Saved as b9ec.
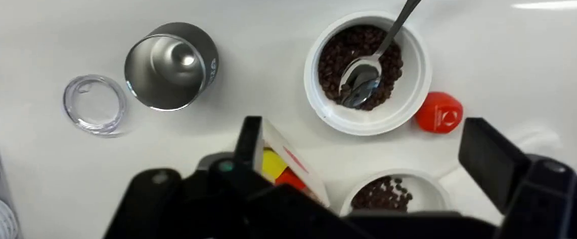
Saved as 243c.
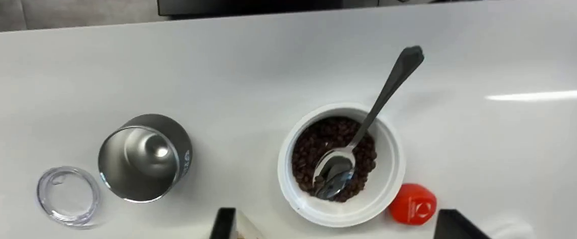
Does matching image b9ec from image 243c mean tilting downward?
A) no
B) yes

B)

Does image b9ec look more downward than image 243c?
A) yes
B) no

A)

